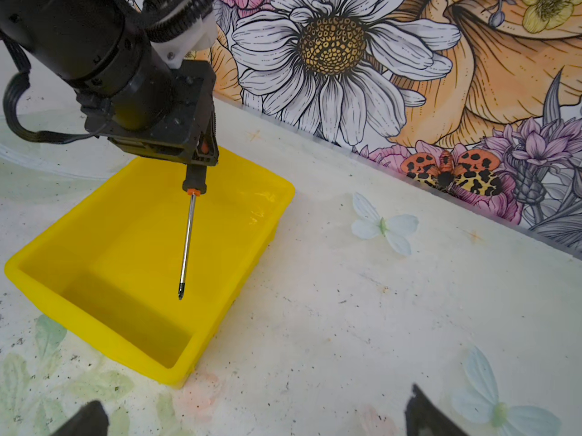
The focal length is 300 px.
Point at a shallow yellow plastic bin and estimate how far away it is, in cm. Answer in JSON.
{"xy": [98, 271], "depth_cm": 34.4}
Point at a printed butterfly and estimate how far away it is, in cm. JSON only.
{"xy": [466, 171], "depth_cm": 49.8}
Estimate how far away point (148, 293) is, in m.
0.339
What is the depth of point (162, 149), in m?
0.238
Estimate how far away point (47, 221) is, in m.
0.375
